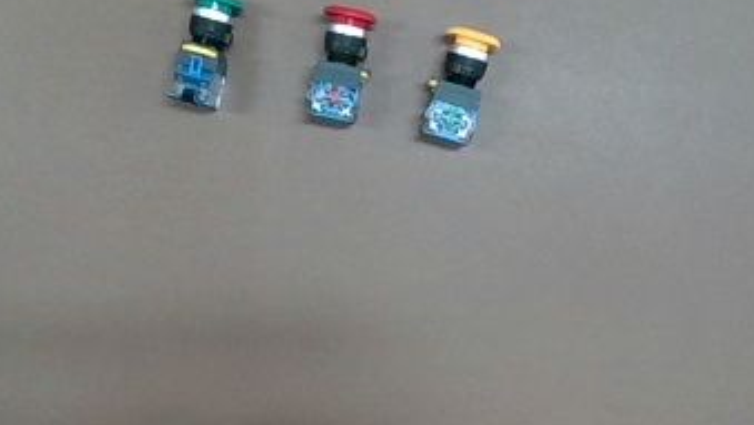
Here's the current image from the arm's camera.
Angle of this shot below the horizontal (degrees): 88
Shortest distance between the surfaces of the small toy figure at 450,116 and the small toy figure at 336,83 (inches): 1.7
